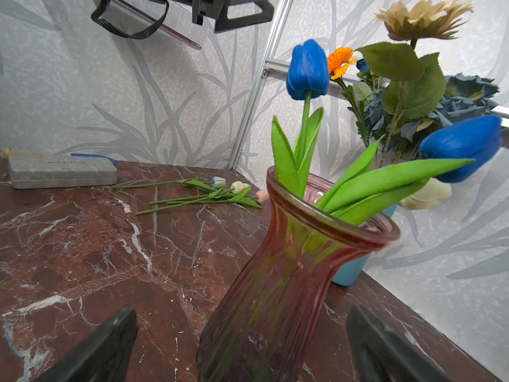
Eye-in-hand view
Along the gripper's pointing direction, the vase @ [258, 330] lies ahead of the fingertips by 45 mm.
Counting only the direction the gripper points, the blue tulip @ [470, 138] is ahead of the jaw tips by 73 mm.
I need to move sideways to line up with the vase @ [258, 330], and the move is 17 mm to the right.
The blue tulip @ [470, 138] lies to the gripper's right.
